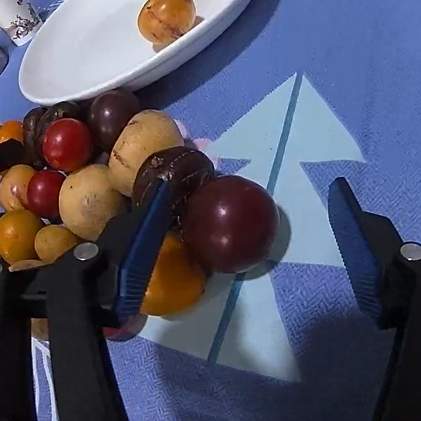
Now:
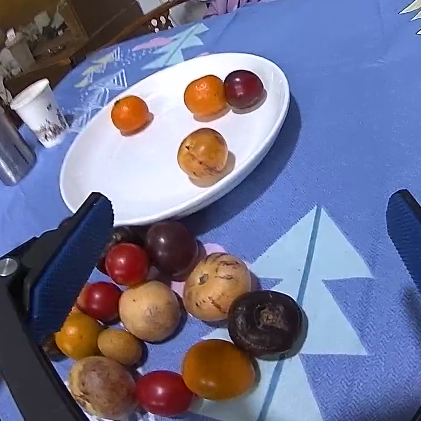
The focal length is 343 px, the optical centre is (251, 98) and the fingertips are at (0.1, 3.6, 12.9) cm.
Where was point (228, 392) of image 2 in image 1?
[168, 305]
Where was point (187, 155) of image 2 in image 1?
[147, 14]
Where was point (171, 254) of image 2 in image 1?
[114, 129]
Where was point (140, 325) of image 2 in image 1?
[77, 219]
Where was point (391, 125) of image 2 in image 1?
out of view
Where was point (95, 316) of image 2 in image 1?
[38, 212]
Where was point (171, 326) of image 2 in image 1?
[111, 219]
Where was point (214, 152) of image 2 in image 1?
[178, 10]
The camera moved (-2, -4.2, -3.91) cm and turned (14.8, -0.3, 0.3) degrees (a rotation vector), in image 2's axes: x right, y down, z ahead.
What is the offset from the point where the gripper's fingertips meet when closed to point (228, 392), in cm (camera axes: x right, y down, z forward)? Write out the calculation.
In image 1: (168, 305)
Lens distortion: too large to triangulate
Depth by eye ≈ 12.9 cm
Right of the camera ≈ -1.2 cm
Down from the camera ≈ 15.3 cm
Offset = (right, down, depth) - fingertips = (-1.2, 15.3, 12.9) - (0.1, 3.6, 12.9) = (-1.3, 11.7, 0.0) cm
Would closing now pinch that exact spot? no
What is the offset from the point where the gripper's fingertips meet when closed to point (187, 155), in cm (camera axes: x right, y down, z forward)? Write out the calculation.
In image 1: (147, 14)
Lens distortion: too large to triangulate
Depth by eye ≈ 27.3 cm
Right of the camera = (x - centre x) × depth / focal length = (187 - 251) × 27.3 / 343 = -5.1 cm
Down from the camera = (y - centre y) × depth / focal length = (155 - 98) × 27.3 / 343 = 4.5 cm
Offset = (right, down, depth) - fingertips = (-5.1, 4.5, 27.3) - (0.1, 3.6, 12.9) = (-5.2, 0.9, 14.4) cm
Would closing now pinch that exact spot? no
